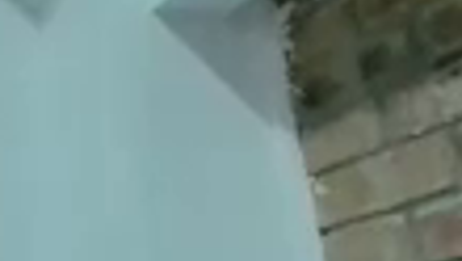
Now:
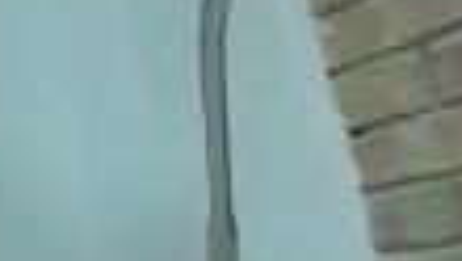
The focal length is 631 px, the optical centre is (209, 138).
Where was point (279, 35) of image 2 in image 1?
[276, 194]
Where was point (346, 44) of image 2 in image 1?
[337, 204]
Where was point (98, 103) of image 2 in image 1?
[102, 251]
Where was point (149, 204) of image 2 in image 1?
out of view
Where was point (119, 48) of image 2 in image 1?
[125, 202]
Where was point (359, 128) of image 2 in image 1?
out of view
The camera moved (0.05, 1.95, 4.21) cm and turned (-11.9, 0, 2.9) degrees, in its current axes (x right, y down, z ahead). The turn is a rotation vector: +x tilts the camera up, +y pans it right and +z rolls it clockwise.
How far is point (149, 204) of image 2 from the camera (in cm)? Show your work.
In image 1: out of view, so can't triangulate
Depth by eye ≈ 55.2 cm
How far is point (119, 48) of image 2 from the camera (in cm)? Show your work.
In image 1: (125, 202)
Lens distortion: small
With the camera's turn undone = (125, 202) rotated by (11.9, 0, -2.9) degrees = (125, 75)
Disparity in y = 75 - 48 = 27 px
Pixels from centre = 75 - 138 = -63 px
Depth = (focal length × move down - pixels from centre × move ahead) / disparity = (631 × 1.95 - (-63) × 4.21) / 27 = (1230.45 - (-265.23)) / 27 = 1495.68 / 27 = 55.4 cm
